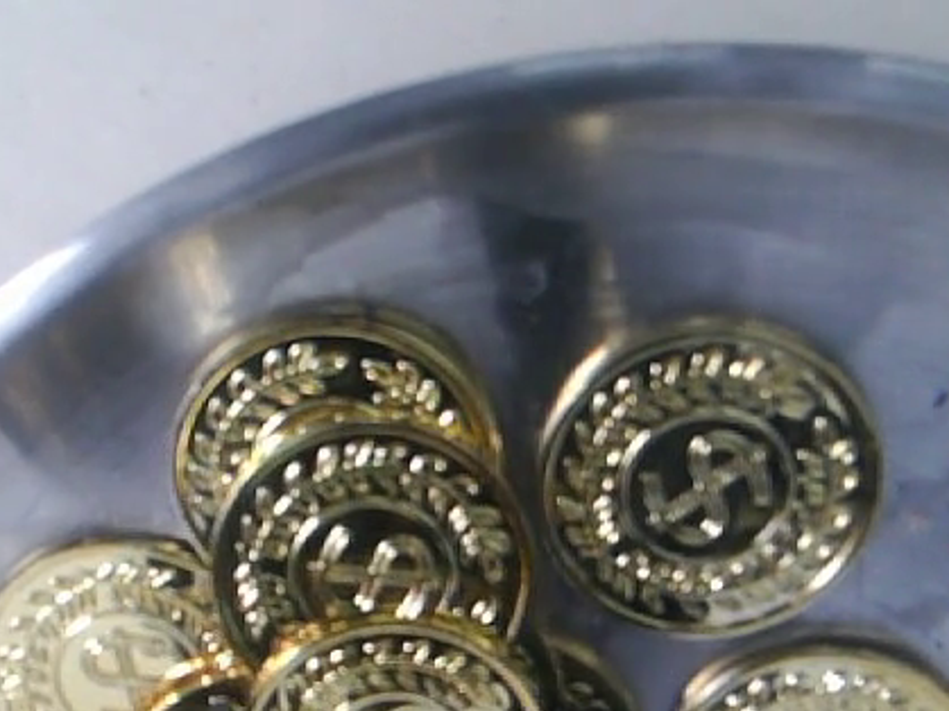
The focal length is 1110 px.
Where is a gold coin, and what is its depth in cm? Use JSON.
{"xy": [712, 458], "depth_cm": 11.4}
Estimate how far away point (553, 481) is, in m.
0.117
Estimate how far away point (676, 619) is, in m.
0.121
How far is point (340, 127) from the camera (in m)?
0.104
